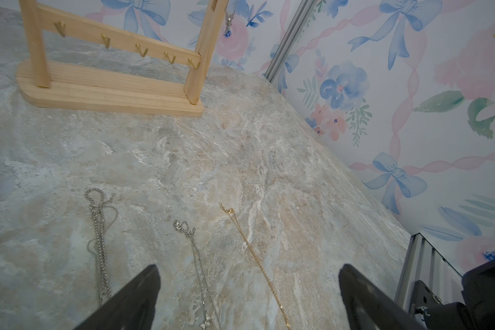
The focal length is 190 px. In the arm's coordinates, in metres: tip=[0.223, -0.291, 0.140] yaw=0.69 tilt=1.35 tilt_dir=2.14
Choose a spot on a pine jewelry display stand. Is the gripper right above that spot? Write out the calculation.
Pine jewelry display stand: pixel (55, 85)
Spot straight below the gripper: (187, 326)
Offset right in the picture: about -0.238 m
Offset up in the picture: about 0.219 m
Picture right, in the arm's axes = (cos(yaw), sin(yaw)) = (cos(0.69), sin(0.69)) = (0.771, 0.637)
Picture up, in the arm's axes = (-sin(yaw), cos(yaw)) = (-0.637, 0.771)
Move = offset right * picture right + offset up * picture up = -0.238 * (0.771, 0.637) + 0.219 * (-0.637, 0.771) = (-0.323, 0.017) m
New position = tip + move = (0.223, -0.291) + (-0.323, 0.017) = (-0.100, -0.274) m
Distance to move = sqrt((-0.323)^2 + 0.017^2) = 0.323 m
Lined up (within 0.02 m)? 0.323 >= 0.02, so no
